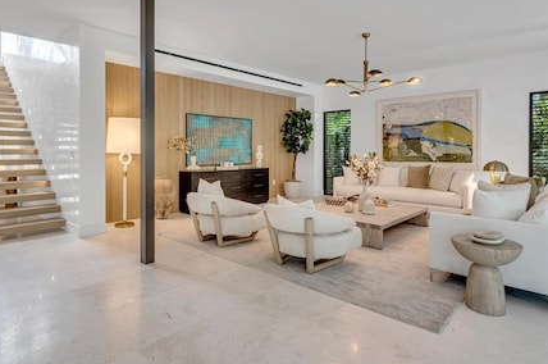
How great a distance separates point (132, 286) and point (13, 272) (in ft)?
4.36

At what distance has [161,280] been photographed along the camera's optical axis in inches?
125

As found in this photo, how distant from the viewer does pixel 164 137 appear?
20.6 feet

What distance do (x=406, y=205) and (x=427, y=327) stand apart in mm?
3252

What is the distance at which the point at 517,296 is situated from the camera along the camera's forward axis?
3200mm

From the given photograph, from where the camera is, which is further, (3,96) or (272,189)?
(272,189)

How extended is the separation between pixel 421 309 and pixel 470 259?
53cm

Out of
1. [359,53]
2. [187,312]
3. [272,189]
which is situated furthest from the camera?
[272,189]

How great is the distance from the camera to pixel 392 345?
90.6 inches

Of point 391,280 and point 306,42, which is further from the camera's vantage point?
point 306,42

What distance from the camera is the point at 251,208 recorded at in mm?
4370

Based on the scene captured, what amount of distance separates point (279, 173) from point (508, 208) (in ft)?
20.2

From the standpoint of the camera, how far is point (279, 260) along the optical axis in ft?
12.1

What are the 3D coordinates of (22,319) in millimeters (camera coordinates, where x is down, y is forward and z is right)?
(980, 2362, -1807)

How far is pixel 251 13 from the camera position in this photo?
4.14 meters

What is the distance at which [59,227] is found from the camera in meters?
4.85

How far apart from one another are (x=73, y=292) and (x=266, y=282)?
1672 millimetres

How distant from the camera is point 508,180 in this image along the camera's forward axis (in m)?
4.47

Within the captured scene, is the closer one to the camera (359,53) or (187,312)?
(187,312)

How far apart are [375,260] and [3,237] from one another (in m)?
4.81

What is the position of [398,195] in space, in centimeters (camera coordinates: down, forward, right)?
(21, 649, 220)

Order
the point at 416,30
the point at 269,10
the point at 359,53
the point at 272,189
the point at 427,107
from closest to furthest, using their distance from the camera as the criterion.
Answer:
the point at 269,10, the point at 416,30, the point at 359,53, the point at 427,107, the point at 272,189

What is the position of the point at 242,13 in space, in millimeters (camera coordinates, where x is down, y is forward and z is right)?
(-2118, 4119, -404)
